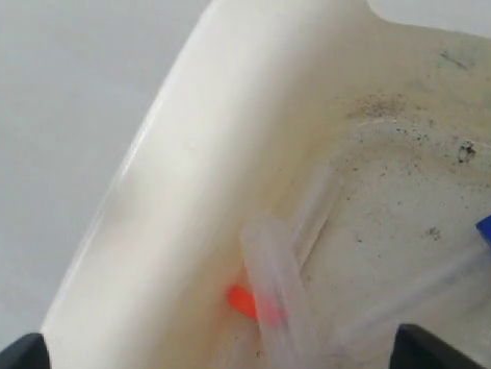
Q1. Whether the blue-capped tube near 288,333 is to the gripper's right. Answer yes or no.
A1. Yes.

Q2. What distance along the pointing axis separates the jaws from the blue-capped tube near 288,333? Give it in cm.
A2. Close to 16.7 cm.

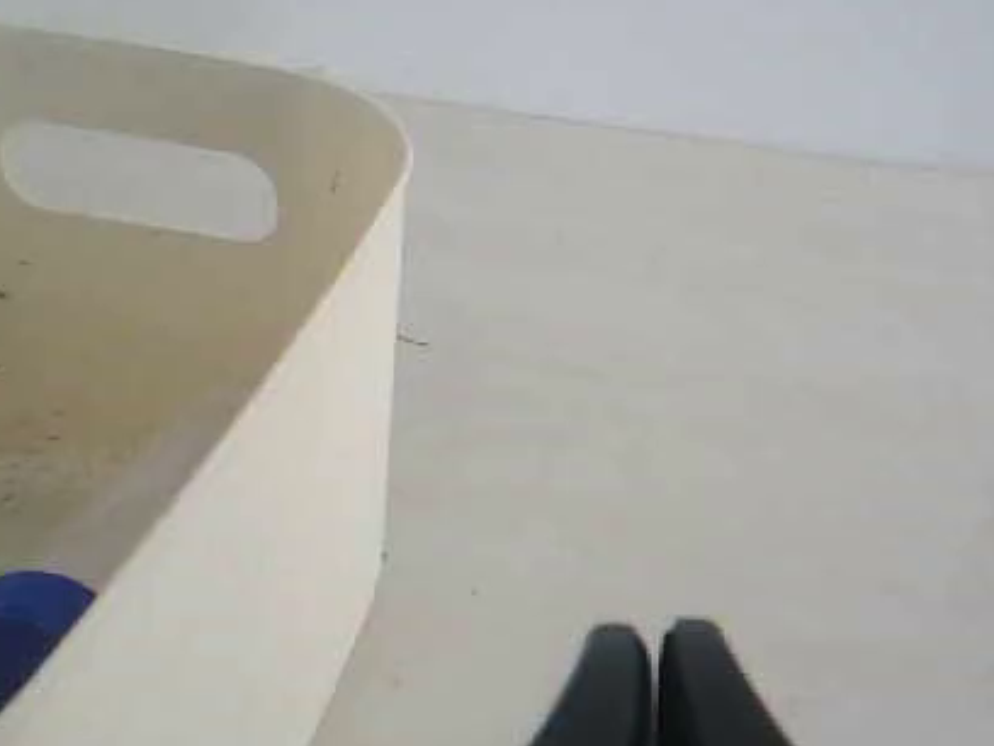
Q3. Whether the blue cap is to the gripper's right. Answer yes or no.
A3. No.

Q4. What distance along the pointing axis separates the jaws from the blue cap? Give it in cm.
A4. Close to 12.0 cm.

